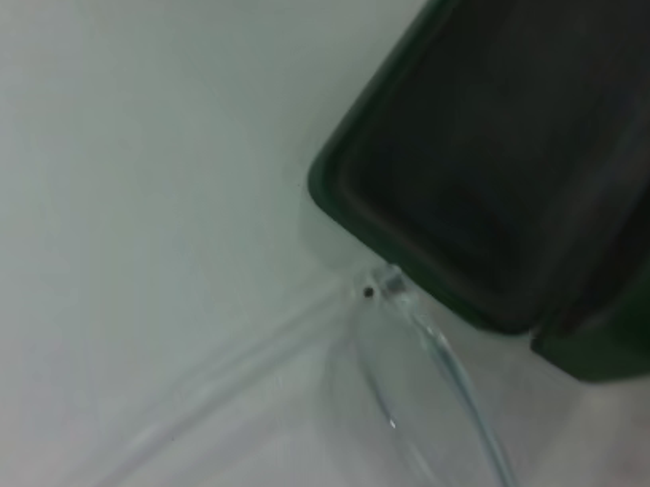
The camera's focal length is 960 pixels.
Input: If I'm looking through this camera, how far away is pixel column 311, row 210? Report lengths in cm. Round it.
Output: 26cm
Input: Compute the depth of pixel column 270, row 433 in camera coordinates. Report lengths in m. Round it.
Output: 0.26m
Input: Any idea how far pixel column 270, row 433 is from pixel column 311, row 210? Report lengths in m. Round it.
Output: 0.06m
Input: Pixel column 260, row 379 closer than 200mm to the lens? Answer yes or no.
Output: no
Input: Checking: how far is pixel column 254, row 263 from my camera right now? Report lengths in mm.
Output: 258mm
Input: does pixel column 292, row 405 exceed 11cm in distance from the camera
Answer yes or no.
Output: yes
